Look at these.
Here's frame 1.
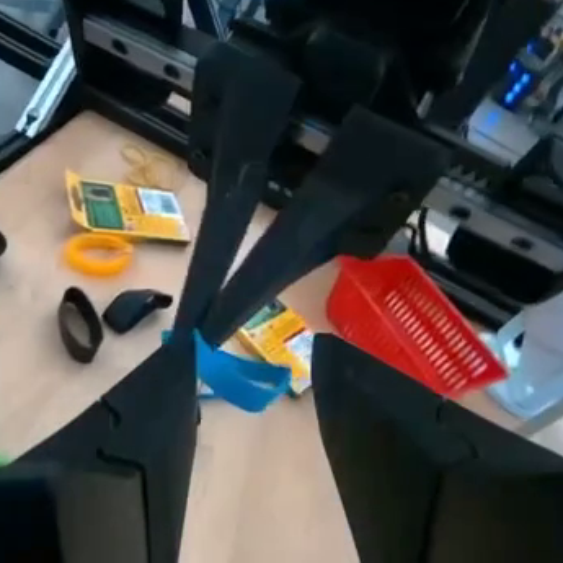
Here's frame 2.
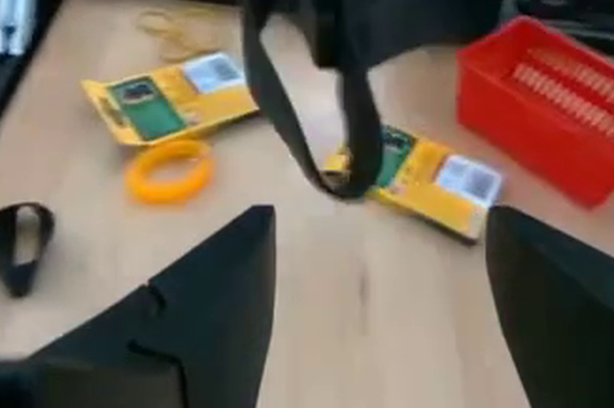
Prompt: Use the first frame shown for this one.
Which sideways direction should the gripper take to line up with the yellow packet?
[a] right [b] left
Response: b

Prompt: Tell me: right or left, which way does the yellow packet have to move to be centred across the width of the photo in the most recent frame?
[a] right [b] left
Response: b

